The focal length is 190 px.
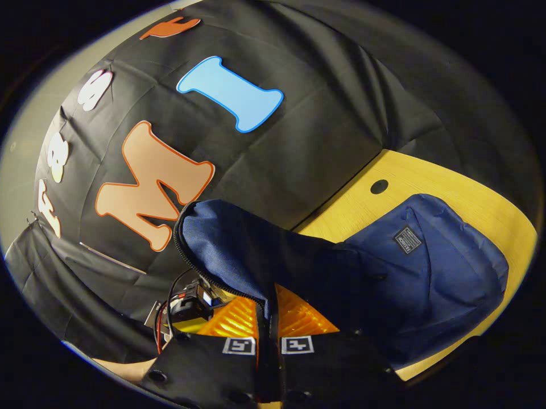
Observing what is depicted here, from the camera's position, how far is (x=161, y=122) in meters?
0.417

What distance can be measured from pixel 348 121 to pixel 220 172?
0.423m

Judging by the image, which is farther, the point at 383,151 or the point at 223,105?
the point at 383,151

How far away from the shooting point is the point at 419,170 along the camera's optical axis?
38.0cm

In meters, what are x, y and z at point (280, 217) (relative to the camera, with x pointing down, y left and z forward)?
(0.046, -0.023, 0.569)

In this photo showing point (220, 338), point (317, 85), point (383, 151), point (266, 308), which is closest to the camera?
point (220, 338)

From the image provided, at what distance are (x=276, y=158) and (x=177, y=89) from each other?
40.9 centimetres

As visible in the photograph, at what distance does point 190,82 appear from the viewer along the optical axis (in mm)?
392

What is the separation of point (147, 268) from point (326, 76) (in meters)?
1.032

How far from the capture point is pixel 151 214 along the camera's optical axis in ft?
1.622

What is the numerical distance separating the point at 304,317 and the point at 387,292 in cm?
20.2

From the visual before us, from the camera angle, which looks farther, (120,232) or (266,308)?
(120,232)

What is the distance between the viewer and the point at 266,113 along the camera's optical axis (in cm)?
44.1

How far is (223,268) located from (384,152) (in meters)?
0.677

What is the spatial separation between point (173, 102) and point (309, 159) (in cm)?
46.2

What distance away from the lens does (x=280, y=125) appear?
45.6 cm

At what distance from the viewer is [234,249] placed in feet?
0.382

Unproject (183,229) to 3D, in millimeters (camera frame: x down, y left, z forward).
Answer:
(20, 63, 117)

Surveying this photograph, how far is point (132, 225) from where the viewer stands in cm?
49.3

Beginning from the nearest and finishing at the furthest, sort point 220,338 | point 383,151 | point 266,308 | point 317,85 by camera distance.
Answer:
point 220,338 < point 266,308 < point 317,85 < point 383,151

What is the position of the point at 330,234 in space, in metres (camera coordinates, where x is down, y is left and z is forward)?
(0.098, -0.166, 0.496)

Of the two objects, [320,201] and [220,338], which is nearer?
[220,338]

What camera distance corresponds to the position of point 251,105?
431 mm
